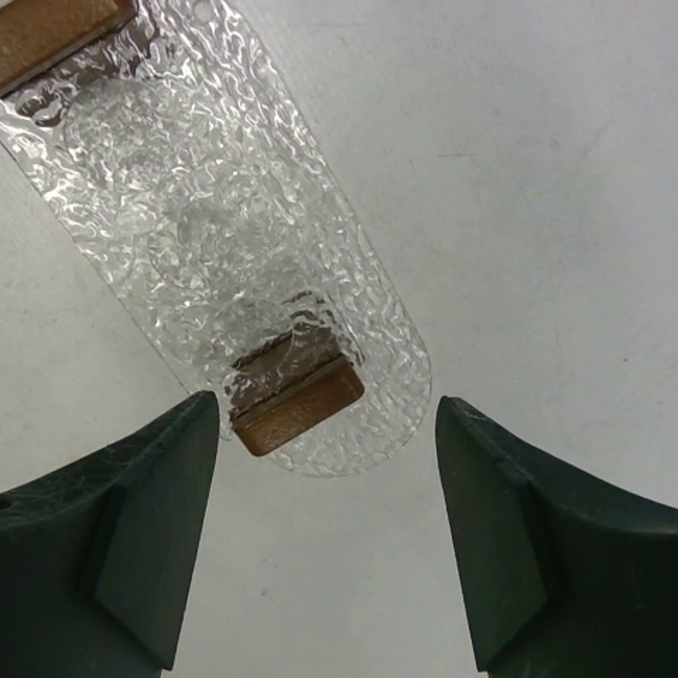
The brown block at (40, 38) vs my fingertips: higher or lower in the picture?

In the picture, the brown block at (40, 38) appears higher than the fingertips.

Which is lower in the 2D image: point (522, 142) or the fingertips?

In the 2D image, the fingertips appear lower than point (522, 142).

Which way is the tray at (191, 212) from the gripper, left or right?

Pretty sure it's left.

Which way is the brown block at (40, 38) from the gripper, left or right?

Pretty sure it's left.

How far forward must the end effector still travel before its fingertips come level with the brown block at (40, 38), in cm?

11.0 cm ahead.

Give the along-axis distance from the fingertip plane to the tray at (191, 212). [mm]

About 152 mm.

